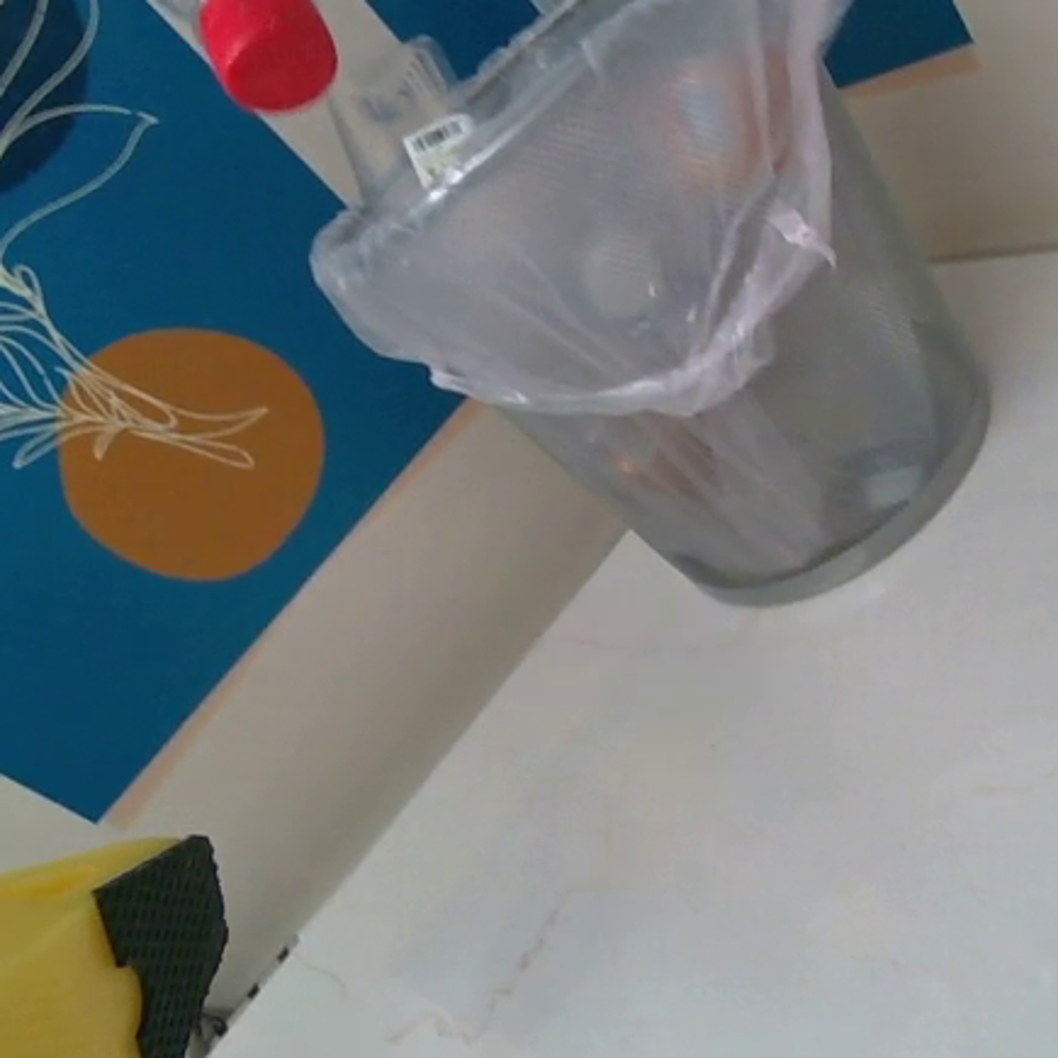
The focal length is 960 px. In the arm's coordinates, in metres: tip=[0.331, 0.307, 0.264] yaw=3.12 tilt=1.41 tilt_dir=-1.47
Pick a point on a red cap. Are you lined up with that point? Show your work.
Red cap: at (268, 35)
Going straight down, the gripper lands: below the picture
Gap right in the picture ≈ -0.063 m
Gap up in the picture ≈ 0.217 m
Picture right, in the arm's axes = (cos(yaw), sin(yaw)) = (cos(3.12), sin(3.12)) = (-1.000, 0.022)
Picture up, in the arm's axes = (-sin(yaw), cos(yaw)) = (-0.022, -1.000)
Move = gap right * picture right + gap up * picture up = -0.063 * (-1.000, 0.022) + 0.217 * (-0.022, -1.000) = (0.058, -0.218) m
Goal = tip + move = (0.331, 0.307) + (0.058, -0.218) = (0.389, 0.089) m
Distance to move = sqrt(0.058^2 + (-0.218)^2) = 0.226 m
Lined up (within 0.02 m)? 0.226 >= 0.02, so no
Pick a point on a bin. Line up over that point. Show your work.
Bin: at (859, 465)
Going straight down, the gripper lands: below the picture
Gap right in the picture ≈ -0.032 m
Gap up in the picture ≈ 0.341 m
Picture right, in the arm's axes = (cos(yaw), sin(yaw)) = (cos(3.12), sin(3.12)) = (-1.000, 0.022)
Picture up, in the arm's axes = (-sin(yaw), cos(yaw)) = (-0.022, -1.000)
Move = gap right * picture right + gap up * picture up = -0.032 * (-1.000, 0.022) + 0.341 * (-0.022, -1.000) = (0.024, -0.342) m
Goal = tip + move = (0.331, 0.307) + (0.024, -0.342) = (0.355, -0.035) m
Distance to move = sqrt(0.024^2 + (-0.342)^2) = 0.343 m
Lined up before moving (within 0.02 m)? 0.343 >= 0.02, so no
